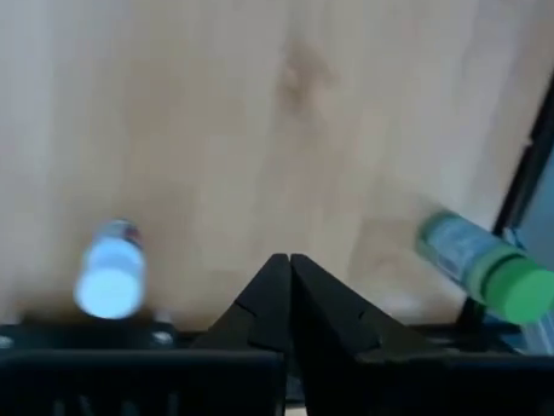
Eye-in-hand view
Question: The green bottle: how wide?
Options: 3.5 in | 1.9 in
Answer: 1.9 in

